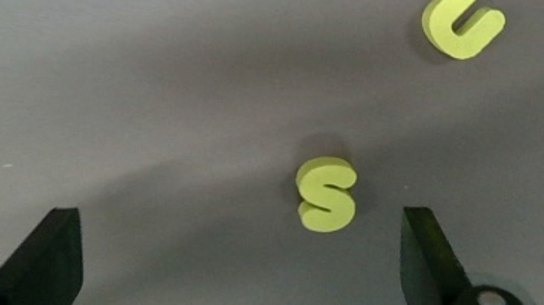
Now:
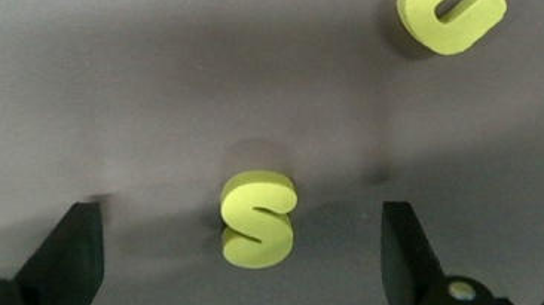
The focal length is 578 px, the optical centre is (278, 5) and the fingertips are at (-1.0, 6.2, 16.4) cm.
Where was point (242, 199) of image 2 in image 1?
[314, 179]
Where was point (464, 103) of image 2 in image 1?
[477, 95]
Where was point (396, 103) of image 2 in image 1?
[426, 98]
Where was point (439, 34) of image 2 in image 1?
[455, 44]
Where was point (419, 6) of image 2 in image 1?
[440, 24]
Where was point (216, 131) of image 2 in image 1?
[287, 128]
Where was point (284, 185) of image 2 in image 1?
[346, 166]
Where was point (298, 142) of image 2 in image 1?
[352, 133]
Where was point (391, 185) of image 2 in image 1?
[425, 163]
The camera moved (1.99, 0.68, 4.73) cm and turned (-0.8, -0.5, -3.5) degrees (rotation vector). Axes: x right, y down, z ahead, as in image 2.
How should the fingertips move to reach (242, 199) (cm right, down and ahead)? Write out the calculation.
Same point in image 1: (314, 179)
Lens distortion: small
With the camera's turn undone = (314, 179) rotated by (0.8, 0.5, 3.5) degrees = (308, 172)
Parallax in x = 308 - 242 = 66 px
Pixels from centre = 308 - 278 = 30 px
Depth = (focal length * move right - pixels from centre * move ahead) / parallax = (578 * 1.99 - 30 * 4.73) / 66 = (1150.22 - 141.9) / 66 = 1008.32 / 66 = 15.3 cm
Right of the camera = (x - centre x) * depth / focal length = (242 - 278) * 15.3 / 578 = -1.0 cm
Down from the camera = (y - centre y) * depth / focal length = (199 - 5) * 15.3 / 578 = 5.1 cm
Offset = (right, down, depth) - fingertips = (-1.0, 5.1, 15.3) - (-1.0, 6.2, 16.4) = (0.0, -1.1, -1.1) cm
Would the fingertips close on that exact spot? maybe
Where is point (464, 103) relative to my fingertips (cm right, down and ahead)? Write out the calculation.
Same point in image 1: (477, 95)
Lens distortion: small
With the camera's turn undone = (477, 95) rotated by (0.8, 0.5, 3.5) degrees = (477, 99)
Parallax in x = 477 - 464 = 13 px
Pixels from centre = 477 - 278 = 199 px
Depth = (focal length * move right - pixels from centre * move ahead) / parallax = (578 * 1.99 - 199 * 4.73) / 13 = (1150.22 - 941.27) / 13 = 208.95 / 13 = 16.1 cm
Right of the camera = (x - centre x) * depth / focal length = (464 - 278) * 16.1 / 578 = 5.2 cm
Down from the camera = (y - centre y) * depth / focal length = (103 - 5) * 16.1 / 578 = 2.7 cm
Offset = (right, down, depth) - fingertips = (5.2, 2.7, 16.1) - (-1.0, 6.2, 16.4) = (6.2, -3.5, -0.3) cm
Would the fingertips close on that exact spot? no
